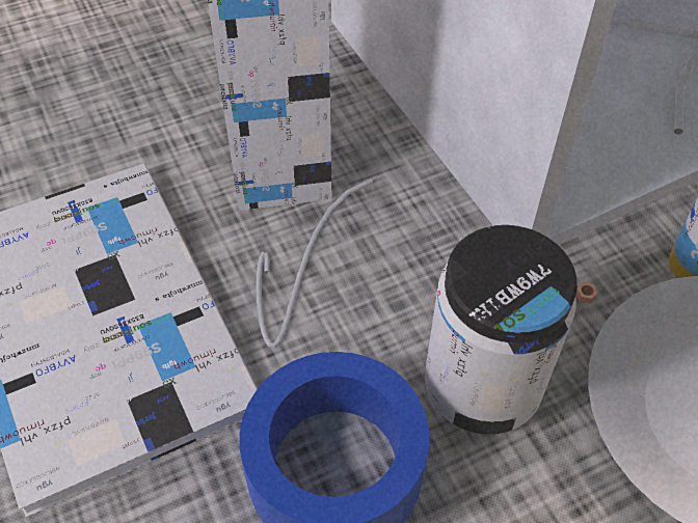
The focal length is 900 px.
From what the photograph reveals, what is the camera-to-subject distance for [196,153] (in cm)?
71.5

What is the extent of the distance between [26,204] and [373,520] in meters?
0.352

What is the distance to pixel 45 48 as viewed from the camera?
78.4cm

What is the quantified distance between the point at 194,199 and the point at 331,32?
219 mm

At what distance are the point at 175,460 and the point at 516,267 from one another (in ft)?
0.802

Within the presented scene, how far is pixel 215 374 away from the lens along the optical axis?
1.912 feet

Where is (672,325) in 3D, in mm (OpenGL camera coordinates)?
(224, -44, -611)

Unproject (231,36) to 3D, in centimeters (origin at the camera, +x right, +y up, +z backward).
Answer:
(-7.1, 13.6, -54.7)

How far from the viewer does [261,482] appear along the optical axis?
1.656 feet

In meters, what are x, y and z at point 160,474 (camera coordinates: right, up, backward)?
(-0.116, -0.131, -0.558)

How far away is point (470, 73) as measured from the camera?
0.615m

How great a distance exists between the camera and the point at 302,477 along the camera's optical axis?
1.826ft

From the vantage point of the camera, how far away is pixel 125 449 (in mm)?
552

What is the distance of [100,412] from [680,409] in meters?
0.373

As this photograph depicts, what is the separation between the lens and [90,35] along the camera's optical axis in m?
0.794

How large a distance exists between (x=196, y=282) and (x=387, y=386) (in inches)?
6.51

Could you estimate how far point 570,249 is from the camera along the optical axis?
26.02 inches

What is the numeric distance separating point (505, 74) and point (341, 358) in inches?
8.26
